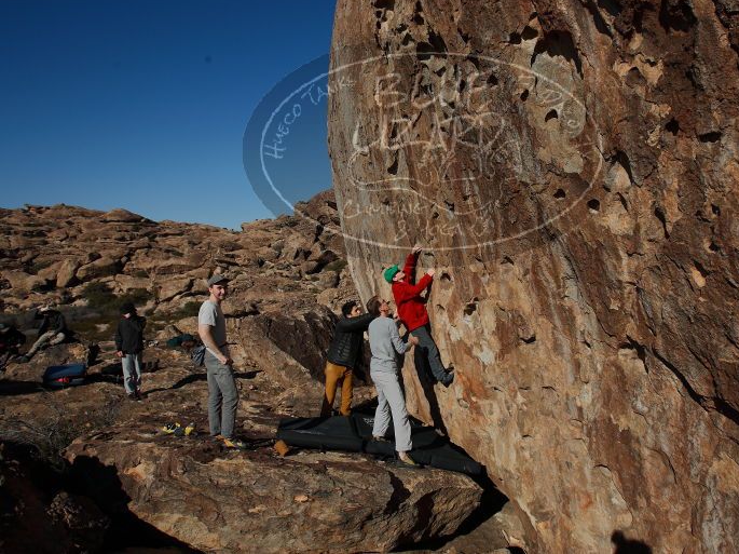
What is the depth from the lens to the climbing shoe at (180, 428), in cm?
601.6
